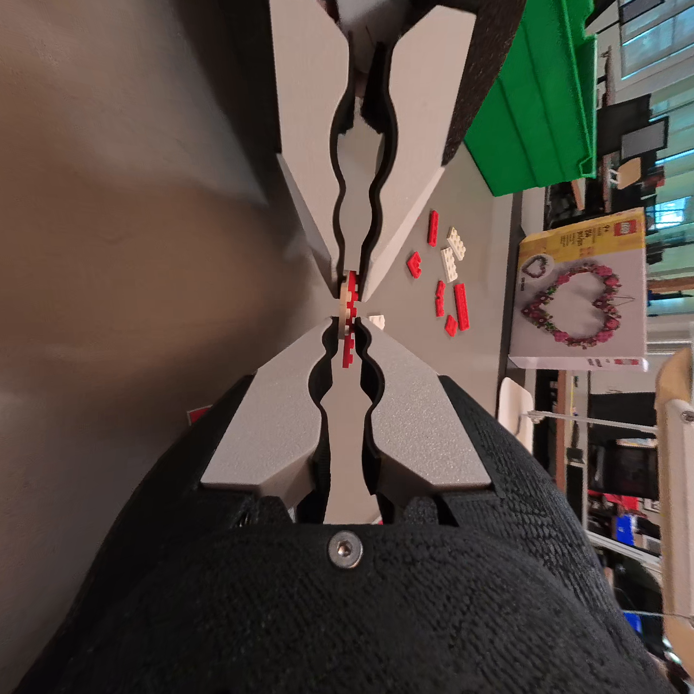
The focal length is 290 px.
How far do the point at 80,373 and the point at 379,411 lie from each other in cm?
10.2

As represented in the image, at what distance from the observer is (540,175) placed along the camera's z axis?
338 millimetres

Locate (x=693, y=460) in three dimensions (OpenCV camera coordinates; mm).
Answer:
(331, 109, 280)

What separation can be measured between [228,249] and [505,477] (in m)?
0.138

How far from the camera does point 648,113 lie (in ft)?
9.157

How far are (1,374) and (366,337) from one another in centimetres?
11.6

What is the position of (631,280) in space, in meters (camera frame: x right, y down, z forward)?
(0.343, -0.081, 0.353)

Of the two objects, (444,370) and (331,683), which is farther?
(444,370)

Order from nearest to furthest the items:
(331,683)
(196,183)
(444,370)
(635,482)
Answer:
(331,683) < (196,183) < (444,370) < (635,482)

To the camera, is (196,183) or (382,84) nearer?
(382,84)

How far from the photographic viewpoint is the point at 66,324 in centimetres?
9.8

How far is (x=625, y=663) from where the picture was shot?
0.041 metres

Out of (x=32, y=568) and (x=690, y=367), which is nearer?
(x=32, y=568)

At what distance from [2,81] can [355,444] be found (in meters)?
0.211

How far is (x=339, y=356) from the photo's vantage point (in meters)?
0.187

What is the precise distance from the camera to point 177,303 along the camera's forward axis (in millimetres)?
122

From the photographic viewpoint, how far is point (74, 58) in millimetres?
101

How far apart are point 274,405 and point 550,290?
1.501 ft

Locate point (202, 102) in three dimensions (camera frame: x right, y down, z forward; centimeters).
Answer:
(-6.4, -10.8, 13.0)

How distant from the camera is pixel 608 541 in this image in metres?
0.357

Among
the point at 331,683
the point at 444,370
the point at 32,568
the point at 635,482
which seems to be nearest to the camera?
the point at 331,683

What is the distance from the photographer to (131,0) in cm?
11.2

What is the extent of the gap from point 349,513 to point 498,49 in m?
0.230
